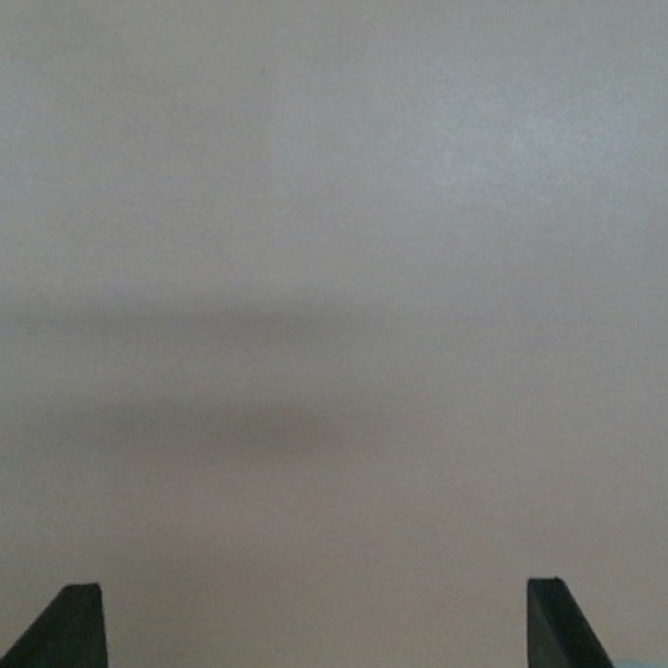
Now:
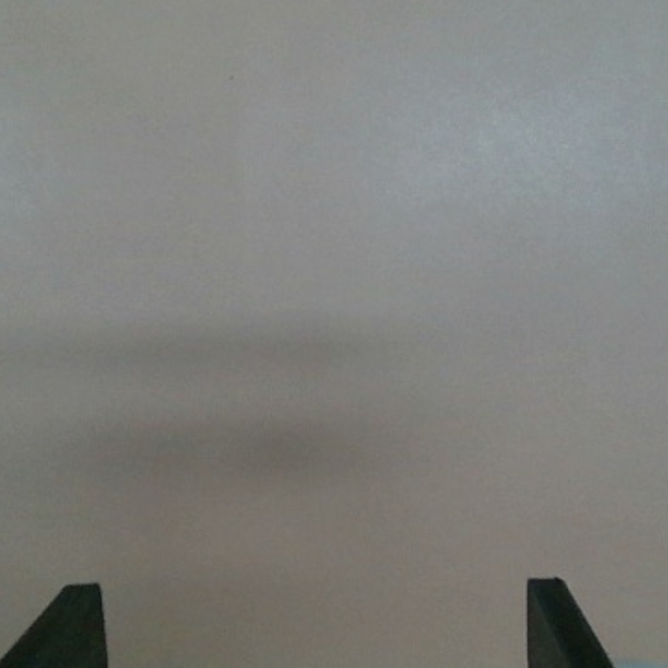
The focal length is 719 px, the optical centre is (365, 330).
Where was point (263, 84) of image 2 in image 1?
[295, 77]
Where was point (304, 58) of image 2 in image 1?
[338, 52]
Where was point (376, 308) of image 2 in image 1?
[402, 310]
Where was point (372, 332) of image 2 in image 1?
[397, 334]
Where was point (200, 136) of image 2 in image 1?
[229, 128]
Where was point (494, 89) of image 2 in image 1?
[531, 92]
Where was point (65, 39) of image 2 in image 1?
[92, 24]
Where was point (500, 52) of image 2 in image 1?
[539, 54]
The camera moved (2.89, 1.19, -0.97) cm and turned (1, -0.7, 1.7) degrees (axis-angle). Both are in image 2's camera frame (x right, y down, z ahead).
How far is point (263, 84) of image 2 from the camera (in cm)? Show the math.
Match in image 1: (295, 77)
Lens distortion: small
Without the rotation = (295, 77) rotated by (-1, 0.7, -1.7) degrees = (297, 93)
Parallax in x = 297 − 263 = 34 px
Pixels from centre = 297 − 365 = -68 px
Depth = (focal length × move right − pixels from centre × move ahead) / parallax = (719 × 2.89 − (-68) × (-0.97)) / 34 = (2077.91 − 65.96) / 34 = 2011.95 / 34 = 59.2 cm
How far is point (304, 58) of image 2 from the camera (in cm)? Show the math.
Match in image 1: (338, 52)
Lens distortion: small
Without the rotation = (338, 52) rotated by (-1, 0.7, -1.7) degrees = (339, 67)
Parallax in x = 339 − 304 = 35 px
Pixels from centre = 339 − 365 = -26 px
Depth = (focal length × move right − pixels from centre × move ahead) / parallax = (719 × 2.89 − (-26) × (-0.97)) / 35 = (2077.91 − 25.22) / 35 = 2052.69 / 35 = 58.6 cm
